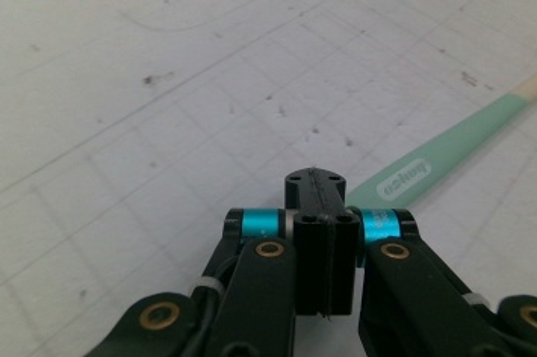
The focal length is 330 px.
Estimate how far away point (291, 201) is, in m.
0.09
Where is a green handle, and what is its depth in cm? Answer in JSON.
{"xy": [389, 191], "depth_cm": 11.3}
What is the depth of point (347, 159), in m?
0.12
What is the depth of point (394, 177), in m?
0.12
